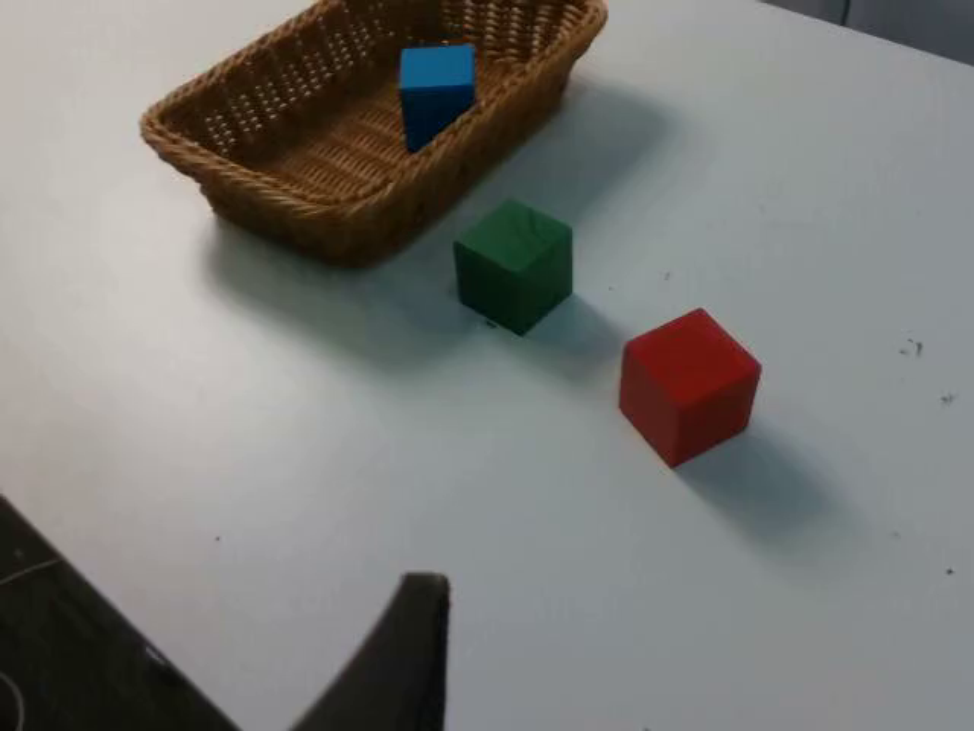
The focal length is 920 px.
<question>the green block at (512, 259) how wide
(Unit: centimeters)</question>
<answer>7.4 centimeters</answer>
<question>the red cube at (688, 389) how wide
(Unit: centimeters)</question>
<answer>7.2 centimeters</answer>
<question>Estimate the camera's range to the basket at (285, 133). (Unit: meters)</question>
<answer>0.671 meters</answer>
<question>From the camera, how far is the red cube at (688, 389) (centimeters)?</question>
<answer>44.1 centimeters</answer>
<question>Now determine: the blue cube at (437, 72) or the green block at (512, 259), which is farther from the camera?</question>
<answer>The blue cube</answer>
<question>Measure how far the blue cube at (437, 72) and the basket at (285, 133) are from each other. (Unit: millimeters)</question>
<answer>128 millimeters</answer>
